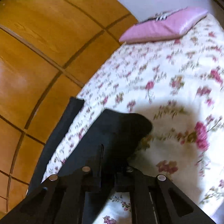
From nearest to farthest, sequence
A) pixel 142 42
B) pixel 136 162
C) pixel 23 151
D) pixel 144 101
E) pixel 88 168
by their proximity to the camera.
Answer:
pixel 88 168, pixel 136 162, pixel 144 101, pixel 142 42, pixel 23 151

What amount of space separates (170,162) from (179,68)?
15.0 cm

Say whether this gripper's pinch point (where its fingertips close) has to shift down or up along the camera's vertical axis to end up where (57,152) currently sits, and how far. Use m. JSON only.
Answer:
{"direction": "down", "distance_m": 0.084}

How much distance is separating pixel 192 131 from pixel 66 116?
351mm

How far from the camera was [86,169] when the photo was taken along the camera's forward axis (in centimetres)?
6.9

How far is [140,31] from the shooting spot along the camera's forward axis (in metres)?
0.298

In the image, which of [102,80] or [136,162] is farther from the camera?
[102,80]

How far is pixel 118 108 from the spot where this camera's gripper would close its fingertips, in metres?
0.089

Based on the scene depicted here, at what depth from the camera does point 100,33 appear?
0.491 metres

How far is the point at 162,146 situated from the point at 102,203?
0.334ft

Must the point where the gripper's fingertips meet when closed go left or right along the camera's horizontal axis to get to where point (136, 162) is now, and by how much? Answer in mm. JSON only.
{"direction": "right", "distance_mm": 34}

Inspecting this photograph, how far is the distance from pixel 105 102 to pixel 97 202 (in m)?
0.208

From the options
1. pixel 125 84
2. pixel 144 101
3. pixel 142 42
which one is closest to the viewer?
pixel 144 101

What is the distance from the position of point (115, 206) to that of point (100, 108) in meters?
0.204

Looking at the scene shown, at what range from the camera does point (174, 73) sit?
0.147 meters

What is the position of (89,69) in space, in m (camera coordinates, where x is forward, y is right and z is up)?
(0.524, -0.114, 0.228)

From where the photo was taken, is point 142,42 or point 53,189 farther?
point 142,42

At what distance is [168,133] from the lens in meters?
0.102

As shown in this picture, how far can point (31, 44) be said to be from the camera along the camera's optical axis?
321 millimetres

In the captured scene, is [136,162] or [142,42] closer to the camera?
[136,162]

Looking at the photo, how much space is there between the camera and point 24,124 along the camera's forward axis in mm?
401

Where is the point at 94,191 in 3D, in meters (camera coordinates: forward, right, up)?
(0.058, -0.012, -0.055)

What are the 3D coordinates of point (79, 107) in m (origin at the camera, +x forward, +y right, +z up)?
(0.344, -0.110, 0.016)

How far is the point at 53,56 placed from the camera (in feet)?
1.342

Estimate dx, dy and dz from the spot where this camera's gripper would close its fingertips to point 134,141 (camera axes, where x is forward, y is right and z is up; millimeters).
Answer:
(-15, 30, 13)

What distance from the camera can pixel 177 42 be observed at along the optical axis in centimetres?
19.2
